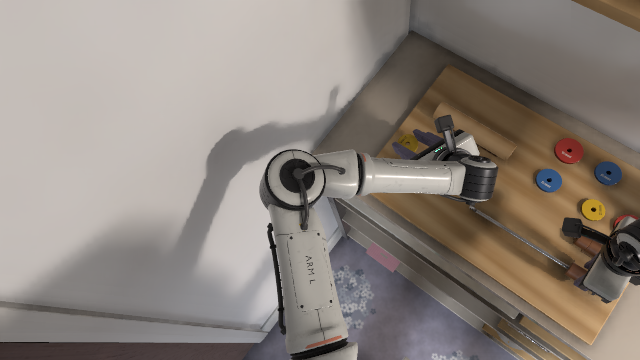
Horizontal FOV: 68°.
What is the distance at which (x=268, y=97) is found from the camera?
791 mm

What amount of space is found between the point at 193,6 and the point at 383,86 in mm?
647

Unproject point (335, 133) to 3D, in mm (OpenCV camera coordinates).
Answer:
(36, -107, 1087)

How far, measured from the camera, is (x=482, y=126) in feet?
3.256

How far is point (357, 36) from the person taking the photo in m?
0.942

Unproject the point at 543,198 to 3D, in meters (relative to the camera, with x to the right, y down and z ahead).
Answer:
(0.456, 0.038, 0.965)

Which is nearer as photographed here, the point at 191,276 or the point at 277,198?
the point at 277,198

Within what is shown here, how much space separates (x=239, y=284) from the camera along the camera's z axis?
4.017ft

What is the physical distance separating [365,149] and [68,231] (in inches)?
25.58

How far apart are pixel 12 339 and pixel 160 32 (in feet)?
1.390

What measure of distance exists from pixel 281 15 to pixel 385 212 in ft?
1.607

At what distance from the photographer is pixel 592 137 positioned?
100.7cm

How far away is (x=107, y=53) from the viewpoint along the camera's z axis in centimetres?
47.5

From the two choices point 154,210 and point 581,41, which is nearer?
point 154,210

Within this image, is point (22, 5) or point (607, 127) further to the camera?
point (607, 127)

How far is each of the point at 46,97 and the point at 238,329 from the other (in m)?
1.104

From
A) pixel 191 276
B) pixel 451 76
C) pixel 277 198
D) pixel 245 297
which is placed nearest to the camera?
pixel 277 198

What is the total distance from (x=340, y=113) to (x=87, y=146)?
0.673 metres

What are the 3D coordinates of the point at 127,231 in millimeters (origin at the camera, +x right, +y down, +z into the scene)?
(-277, 74, 680)

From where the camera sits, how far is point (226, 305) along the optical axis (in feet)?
4.054

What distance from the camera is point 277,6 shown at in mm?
665

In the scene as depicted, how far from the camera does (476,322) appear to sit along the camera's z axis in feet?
5.296

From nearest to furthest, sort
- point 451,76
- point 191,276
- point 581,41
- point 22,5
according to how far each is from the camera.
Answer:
point 22,5 < point 581,41 < point 191,276 < point 451,76
